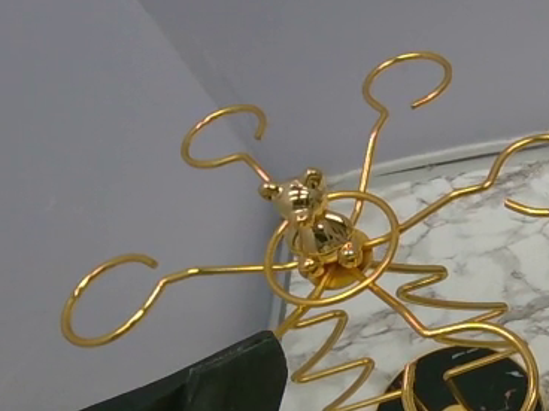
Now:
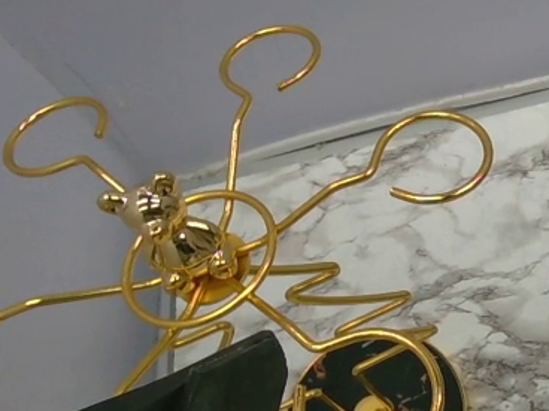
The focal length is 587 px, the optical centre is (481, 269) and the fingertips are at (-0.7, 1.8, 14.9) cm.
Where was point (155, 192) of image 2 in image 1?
[305, 185]
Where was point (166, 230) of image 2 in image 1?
[310, 218]
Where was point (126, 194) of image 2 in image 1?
[281, 185]
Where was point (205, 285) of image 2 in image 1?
[332, 272]
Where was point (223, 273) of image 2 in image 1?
[349, 262]
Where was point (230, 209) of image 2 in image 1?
[359, 208]
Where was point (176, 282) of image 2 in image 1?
[310, 266]
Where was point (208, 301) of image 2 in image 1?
[332, 287]
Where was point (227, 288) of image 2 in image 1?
[350, 276]
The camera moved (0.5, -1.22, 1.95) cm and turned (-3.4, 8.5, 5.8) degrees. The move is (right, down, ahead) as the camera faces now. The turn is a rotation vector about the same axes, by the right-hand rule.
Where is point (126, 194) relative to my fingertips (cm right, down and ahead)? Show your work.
In image 1: (281, 185)
Lens distortion: small, but there's too little parallax to triangulate reliably
Depth ~ 21.1 cm
Right of the camera ~ -12.9 cm
Down from the camera ~ -2.8 cm
Offset = (right, down, depth) - fingertips = (-12.9, -2.8, 21.1) - (-0.7, 1.8, 14.9) = (-12.2, -4.6, 6.2) cm
Between the fingers? no
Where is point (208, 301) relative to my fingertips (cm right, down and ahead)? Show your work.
In image 1: (332, 287)
Lens distortion: small
With the camera's turn undone = (332, 287) rotated by (3.4, -8.5, -5.8) degrees = (236, 272)
Parallax in y = 272 - 301 = -29 px
Pixels from centre = 272 - 269 = 3 px
Depth = (focal length * move down - pixels from centre * move ahead) / parallax = (587 * (-1.22) - 3 * 1.95) / (-29) = (-716.14 - 5.85) / (-29) = -721.99 / (-29) = 24.9 cm
Right of the camera = (x - centre x) * depth / focal length = (208 - 481) * 24.9 / 587 = -11.6 cm
Down from the camera = (y - centre y) * depth / focal length = (301 - 269) * 24.9 / 587 = 1.4 cm
Offset = (right, down, depth) - fingertips = (-11.6, 1.4, 24.9) - (-0.7, 1.8, 14.9) = (-10.9, -0.4, 10.0) cm
Between the fingers? no
